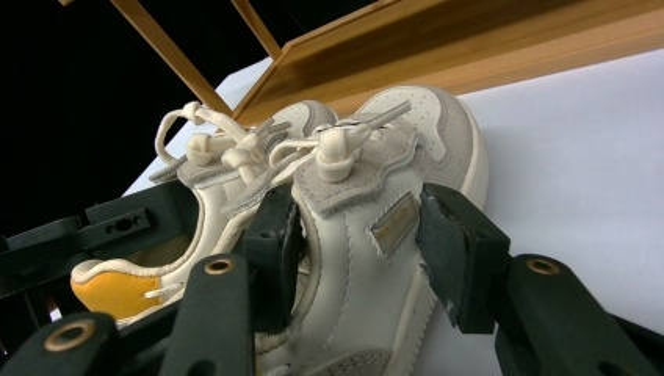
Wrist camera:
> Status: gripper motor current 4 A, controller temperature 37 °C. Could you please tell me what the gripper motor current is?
The gripper motor current is 4 A.
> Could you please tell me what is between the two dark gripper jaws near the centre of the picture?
A white and grey shoe
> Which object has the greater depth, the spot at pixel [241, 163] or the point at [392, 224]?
the spot at pixel [241, 163]
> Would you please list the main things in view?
Two shoes, a wooden frame, a white surface, black gripper parts
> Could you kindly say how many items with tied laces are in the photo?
There are two items with tied laces.
